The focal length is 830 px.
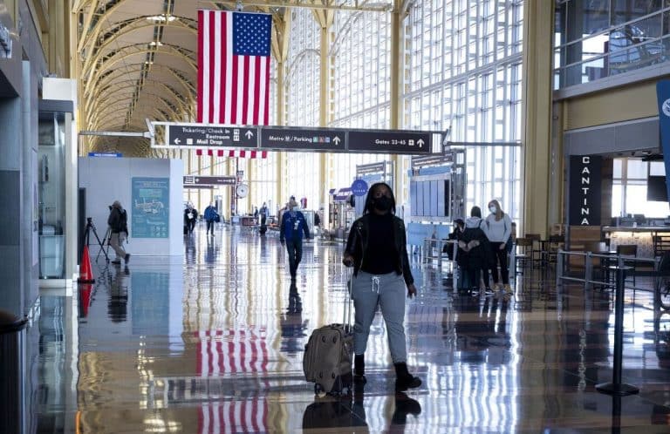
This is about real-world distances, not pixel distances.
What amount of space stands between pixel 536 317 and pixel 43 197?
9101 mm

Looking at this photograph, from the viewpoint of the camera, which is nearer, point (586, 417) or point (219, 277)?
point (586, 417)

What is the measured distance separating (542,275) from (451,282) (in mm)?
3565

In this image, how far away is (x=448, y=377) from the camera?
755cm

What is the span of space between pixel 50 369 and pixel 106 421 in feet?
6.85

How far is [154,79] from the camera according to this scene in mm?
78312

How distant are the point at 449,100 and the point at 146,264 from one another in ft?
44.9

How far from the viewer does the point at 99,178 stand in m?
25.6

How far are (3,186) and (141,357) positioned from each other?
3300 mm

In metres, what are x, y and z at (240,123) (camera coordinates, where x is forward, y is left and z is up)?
(22.88, 2.61, 2.58)

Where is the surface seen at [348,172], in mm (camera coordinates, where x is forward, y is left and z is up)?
(42969, -699, 2324)

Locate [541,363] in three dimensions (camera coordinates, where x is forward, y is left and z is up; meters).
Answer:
(8.27, -2.05, -1.46)

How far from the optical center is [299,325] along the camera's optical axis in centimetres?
1079

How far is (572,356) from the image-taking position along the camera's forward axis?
8.77m

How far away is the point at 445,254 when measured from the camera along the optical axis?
74.0ft

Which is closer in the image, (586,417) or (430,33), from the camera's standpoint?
(586,417)

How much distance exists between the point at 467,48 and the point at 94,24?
2905 centimetres

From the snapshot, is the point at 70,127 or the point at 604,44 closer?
the point at 70,127

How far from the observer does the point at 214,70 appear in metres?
21.8

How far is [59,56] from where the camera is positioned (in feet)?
73.8

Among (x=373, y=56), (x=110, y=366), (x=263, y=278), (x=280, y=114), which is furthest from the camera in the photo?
(x=280, y=114)

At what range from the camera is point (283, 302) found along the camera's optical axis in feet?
43.9

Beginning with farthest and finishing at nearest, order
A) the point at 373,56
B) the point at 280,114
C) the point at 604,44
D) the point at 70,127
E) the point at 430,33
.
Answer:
the point at 280,114
the point at 373,56
the point at 430,33
the point at 604,44
the point at 70,127
